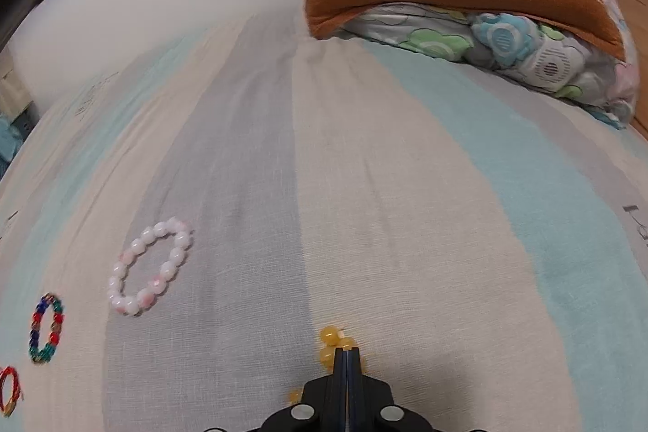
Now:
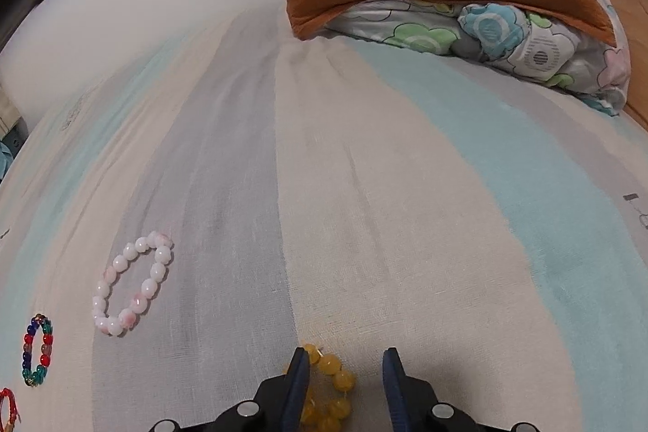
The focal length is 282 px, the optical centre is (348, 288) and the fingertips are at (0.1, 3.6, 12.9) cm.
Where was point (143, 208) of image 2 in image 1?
[161, 195]
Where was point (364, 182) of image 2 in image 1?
[379, 183]
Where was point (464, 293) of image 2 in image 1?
[472, 293]
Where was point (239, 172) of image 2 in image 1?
[258, 167]
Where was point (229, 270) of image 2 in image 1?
[249, 260]
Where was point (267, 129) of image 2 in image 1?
[285, 127]
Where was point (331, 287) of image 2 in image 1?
[348, 279]
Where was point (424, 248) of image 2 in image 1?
[436, 248]
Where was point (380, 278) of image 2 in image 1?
[394, 273]
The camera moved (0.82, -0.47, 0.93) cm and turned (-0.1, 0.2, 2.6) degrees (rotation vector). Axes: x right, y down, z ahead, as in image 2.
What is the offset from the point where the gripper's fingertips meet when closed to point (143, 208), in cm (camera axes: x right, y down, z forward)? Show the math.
Same point in image 1: (161, 195)
Lens distortion: too large to triangulate
Estimated depth ~ 18.7 cm
Right of the camera ~ -17.6 cm
Down from the camera ~ -6.9 cm
From the fingertips = (right, down, depth) - fingertips = (-17.6, -6.9, 18.7) - (0.1, 3.6, 12.9) = (-17.7, -10.5, 5.8) cm
Between the fingers? no
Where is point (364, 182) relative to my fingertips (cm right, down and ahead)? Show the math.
Same point in image 1: (379, 183)
Lens distortion: too large to triangulate
Estimated depth ~ 18.5 cm
Right of the camera ~ 1.1 cm
Down from the camera ~ -7.3 cm
From the fingertips = (right, down, depth) - fingertips = (1.1, -7.3, 18.5) - (0.1, 3.6, 12.9) = (1.0, -10.9, 5.6) cm
Between the fingers? no
